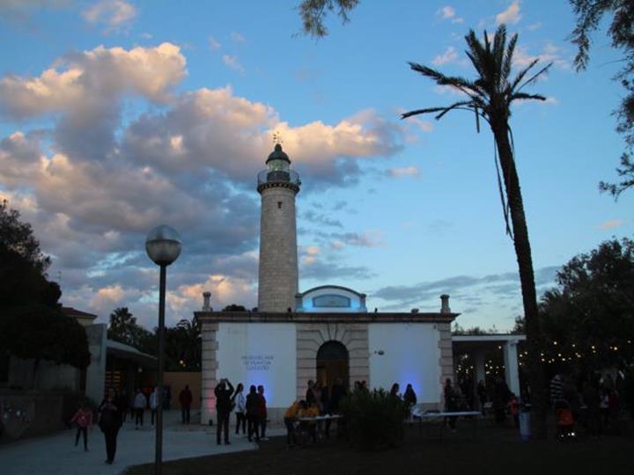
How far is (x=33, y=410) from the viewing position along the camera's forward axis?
64.2 feet

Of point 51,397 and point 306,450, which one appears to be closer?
point 306,450

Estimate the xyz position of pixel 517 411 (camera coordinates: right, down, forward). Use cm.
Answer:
(625, 543, 1980)

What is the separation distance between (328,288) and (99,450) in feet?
42.2

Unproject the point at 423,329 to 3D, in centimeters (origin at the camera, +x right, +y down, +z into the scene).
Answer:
(428, 372, 2561)

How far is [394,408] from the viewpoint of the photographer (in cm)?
1329

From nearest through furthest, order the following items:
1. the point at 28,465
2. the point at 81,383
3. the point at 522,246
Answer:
the point at 28,465, the point at 522,246, the point at 81,383

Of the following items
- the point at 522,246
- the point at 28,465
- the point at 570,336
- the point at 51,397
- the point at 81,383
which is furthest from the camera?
the point at 570,336

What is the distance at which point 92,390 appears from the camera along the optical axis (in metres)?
29.3

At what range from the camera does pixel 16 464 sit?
13.0m

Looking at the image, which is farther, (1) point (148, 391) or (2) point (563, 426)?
(1) point (148, 391)

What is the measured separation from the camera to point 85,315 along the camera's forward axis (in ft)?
155

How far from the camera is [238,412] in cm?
1862

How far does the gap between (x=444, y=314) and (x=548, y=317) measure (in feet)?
55.0

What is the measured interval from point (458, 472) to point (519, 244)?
7.58 m

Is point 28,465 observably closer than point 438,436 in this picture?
Yes

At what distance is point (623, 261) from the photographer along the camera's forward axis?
33.1m

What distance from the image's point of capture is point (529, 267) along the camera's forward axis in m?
15.6

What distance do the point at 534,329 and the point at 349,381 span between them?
11.1m

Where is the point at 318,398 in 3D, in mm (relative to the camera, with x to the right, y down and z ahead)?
(37, 4517, 17828)

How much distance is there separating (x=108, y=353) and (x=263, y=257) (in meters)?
9.75

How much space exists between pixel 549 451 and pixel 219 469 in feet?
19.5

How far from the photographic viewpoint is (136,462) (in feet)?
44.1
